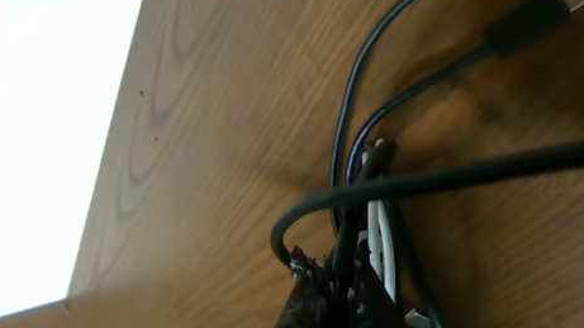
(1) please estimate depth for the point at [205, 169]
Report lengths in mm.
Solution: Maybe 366mm.
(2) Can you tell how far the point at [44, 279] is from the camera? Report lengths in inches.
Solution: Its depth is about 33.4in.
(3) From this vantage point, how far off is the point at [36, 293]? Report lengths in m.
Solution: Depth: 0.882m.
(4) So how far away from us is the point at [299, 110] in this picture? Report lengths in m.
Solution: Roughly 0.258m.
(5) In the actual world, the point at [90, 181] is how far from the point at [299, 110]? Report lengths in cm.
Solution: The distance is about 50.8cm.
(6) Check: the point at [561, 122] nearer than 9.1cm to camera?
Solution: no
